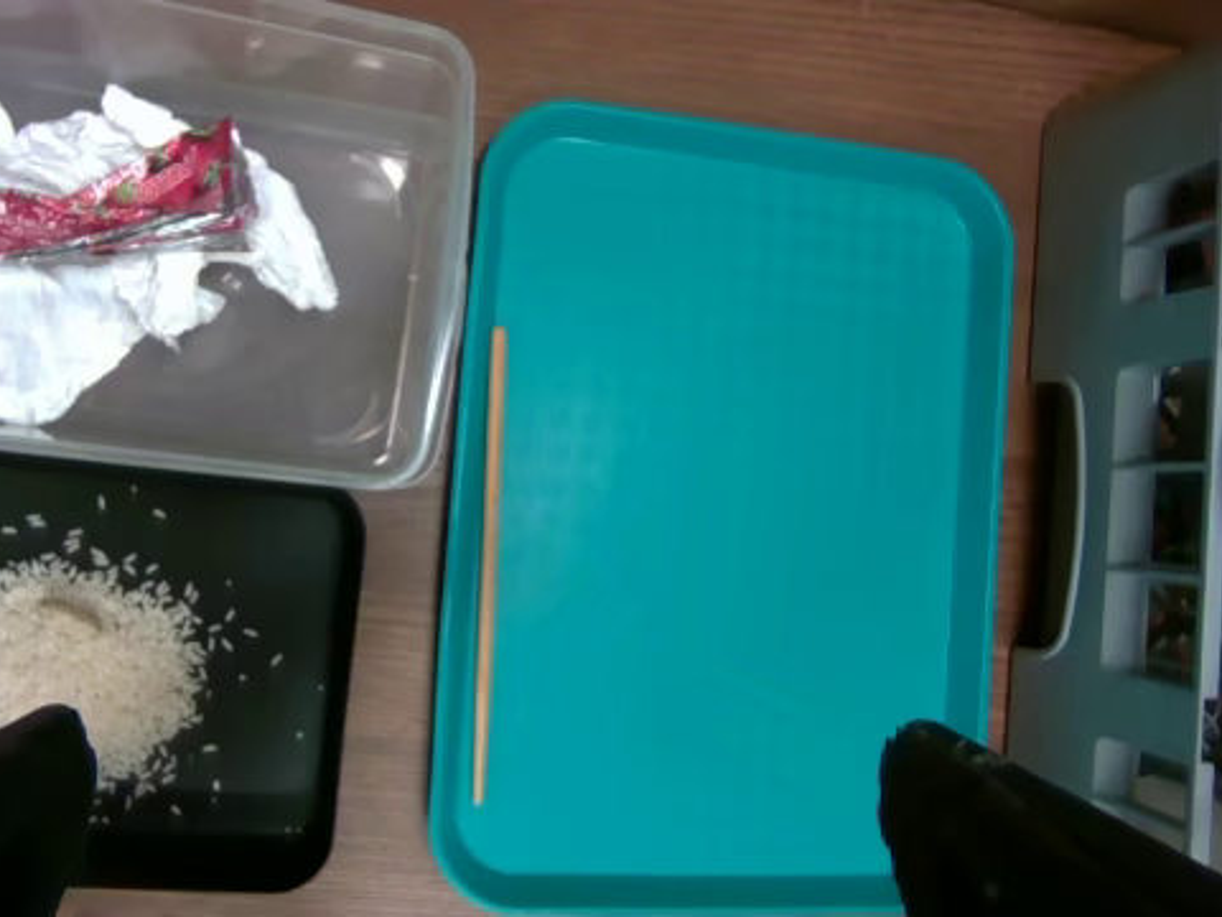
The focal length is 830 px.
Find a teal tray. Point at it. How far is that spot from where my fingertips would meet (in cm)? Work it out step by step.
Where the fingertips would meet: at (485, 754), depth ≈ 9.5 cm
Teal tray: at (739, 278), depth ≈ 45.2 cm
Forward = object depth − fingertip depth = 45.2 − 9.5 = 35.7 cm
Right of the fingertips ≈ 13.5 cm
Down from the fingertips ≈ -13.4 cm
Straight-line distance = √(forward² + right² + down²) = √(35.7² + 13.5² + (-13.4)²) = 40.5 cm
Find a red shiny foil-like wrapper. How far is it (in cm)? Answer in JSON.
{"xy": [174, 194], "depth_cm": 36.3}
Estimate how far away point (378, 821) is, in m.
0.411
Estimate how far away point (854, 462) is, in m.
0.459
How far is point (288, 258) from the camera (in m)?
0.395
